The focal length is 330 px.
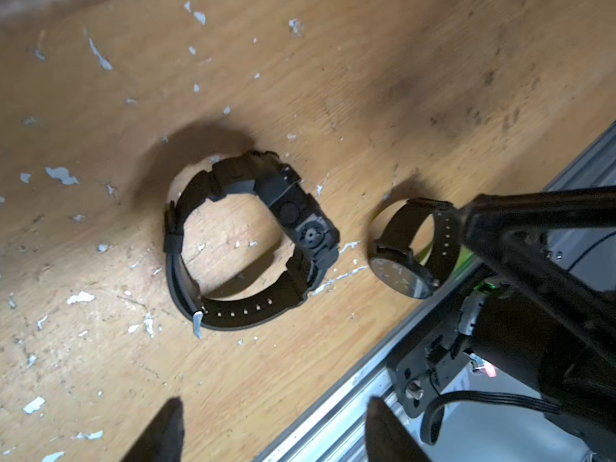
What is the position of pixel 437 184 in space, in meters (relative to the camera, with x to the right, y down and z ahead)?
(0.089, -0.031, 0.247)

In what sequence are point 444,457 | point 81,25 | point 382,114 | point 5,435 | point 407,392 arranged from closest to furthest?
point 81,25 → point 5,435 → point 382,114 → point 407,392 → point 444,457

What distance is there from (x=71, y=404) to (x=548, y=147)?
0.392 meters

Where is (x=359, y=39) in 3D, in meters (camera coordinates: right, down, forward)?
(0.026, -0.095, 0.179)

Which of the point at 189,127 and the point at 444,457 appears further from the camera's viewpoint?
the point at 444,457

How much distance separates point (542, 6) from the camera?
0.853ft

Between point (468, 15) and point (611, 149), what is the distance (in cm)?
27.3

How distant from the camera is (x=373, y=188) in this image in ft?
0.701

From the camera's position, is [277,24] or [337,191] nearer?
[277,24]

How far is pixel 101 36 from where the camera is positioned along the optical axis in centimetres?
11.3

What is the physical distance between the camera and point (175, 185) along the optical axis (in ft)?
0.467

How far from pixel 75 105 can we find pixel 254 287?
0.116m

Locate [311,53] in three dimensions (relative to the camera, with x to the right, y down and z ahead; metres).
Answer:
(0.001, -0.082, 0.165)

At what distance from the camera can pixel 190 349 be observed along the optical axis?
6.68 inches

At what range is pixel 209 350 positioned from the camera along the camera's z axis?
176 millimetres

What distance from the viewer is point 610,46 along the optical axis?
13.04 inches

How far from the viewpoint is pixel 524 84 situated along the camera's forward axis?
27.4 centimetres

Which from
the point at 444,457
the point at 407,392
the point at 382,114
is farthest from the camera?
the point at 444,457

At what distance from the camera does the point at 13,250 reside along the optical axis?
0.114 meters

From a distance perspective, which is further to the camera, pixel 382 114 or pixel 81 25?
pixel 382 114

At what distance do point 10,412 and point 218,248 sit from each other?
0.110m

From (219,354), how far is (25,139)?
132 millimetres

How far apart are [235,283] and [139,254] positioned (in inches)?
2.06
